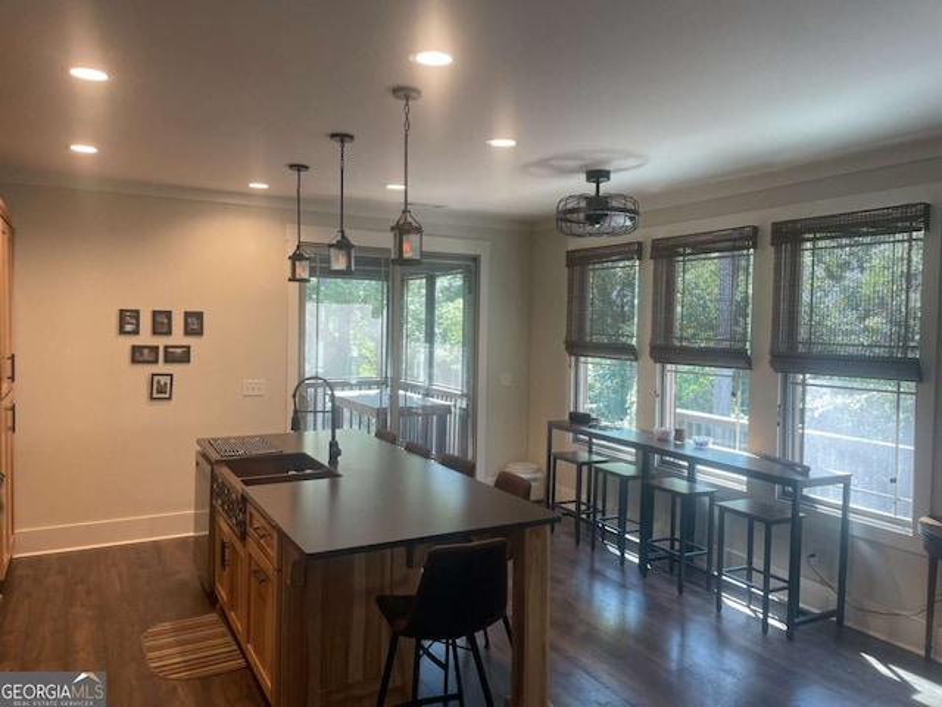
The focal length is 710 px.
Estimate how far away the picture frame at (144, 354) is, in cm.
502.7
